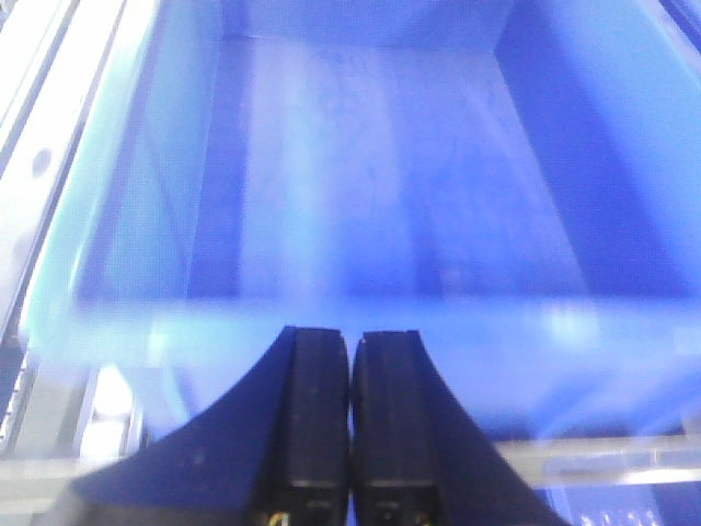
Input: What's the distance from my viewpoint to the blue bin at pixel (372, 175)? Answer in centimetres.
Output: about 48.5 centimetres
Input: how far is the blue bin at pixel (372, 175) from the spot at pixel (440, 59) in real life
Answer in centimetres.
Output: about 20.7 centimetres
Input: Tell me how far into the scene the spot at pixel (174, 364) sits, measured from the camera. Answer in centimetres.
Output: about 19.3 centimetres
